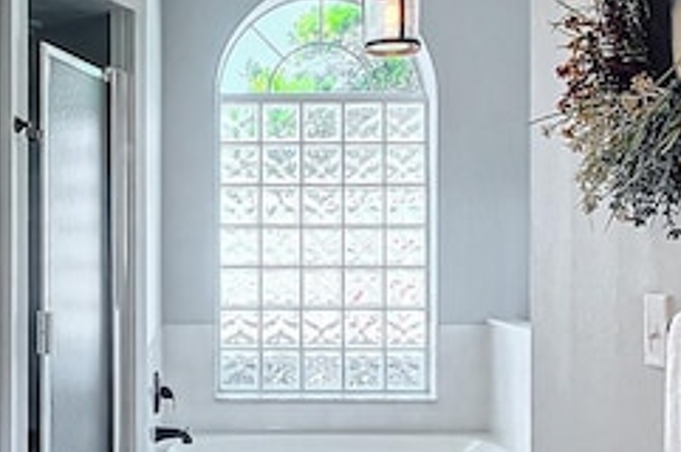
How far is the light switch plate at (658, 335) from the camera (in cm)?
175.8
